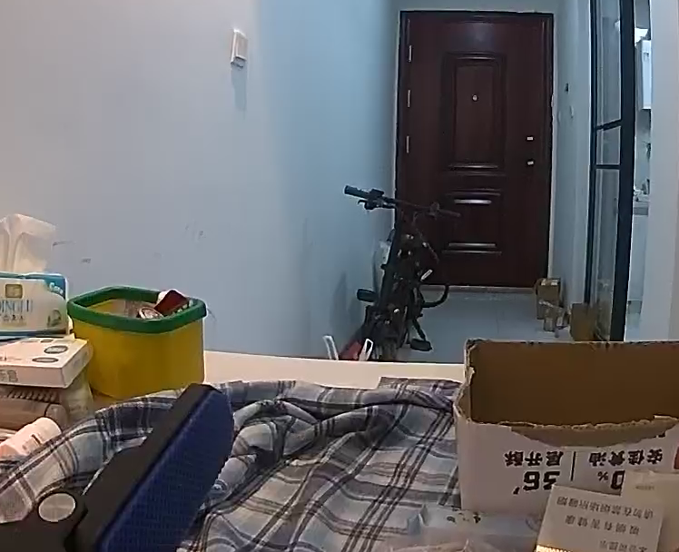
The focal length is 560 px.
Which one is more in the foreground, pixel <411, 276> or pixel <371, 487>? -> Pixel <371, 487>
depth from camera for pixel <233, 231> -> 1.50 m
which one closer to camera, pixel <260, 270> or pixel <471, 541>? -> Pixel <471, 541>
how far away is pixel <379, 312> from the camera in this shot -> 2.19 m
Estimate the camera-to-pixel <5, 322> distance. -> 0.48 m
